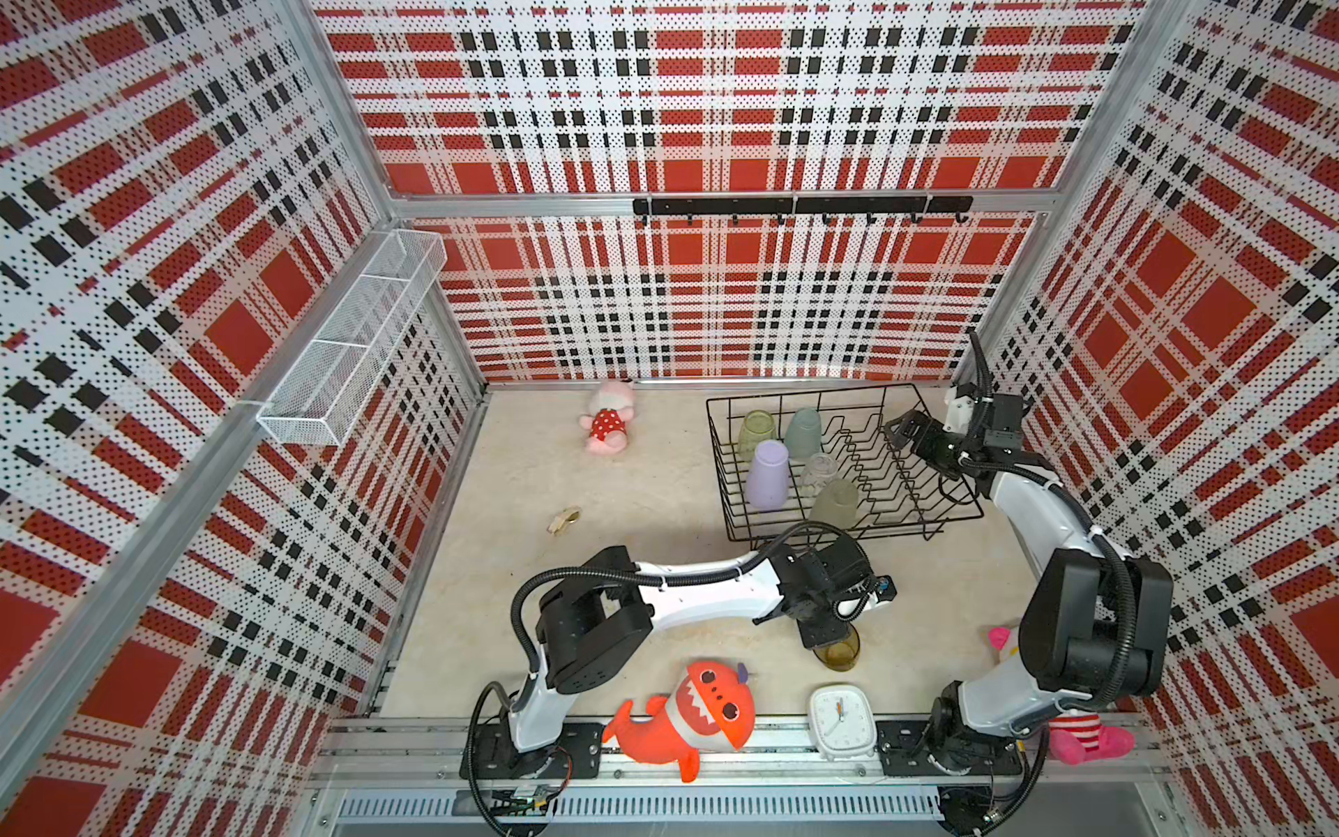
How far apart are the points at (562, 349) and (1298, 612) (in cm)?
124.9
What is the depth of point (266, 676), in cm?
66.5
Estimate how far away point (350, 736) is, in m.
0.796
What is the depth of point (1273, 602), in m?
0.596
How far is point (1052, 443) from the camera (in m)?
0.963
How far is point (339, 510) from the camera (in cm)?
80.5
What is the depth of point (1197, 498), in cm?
68.6
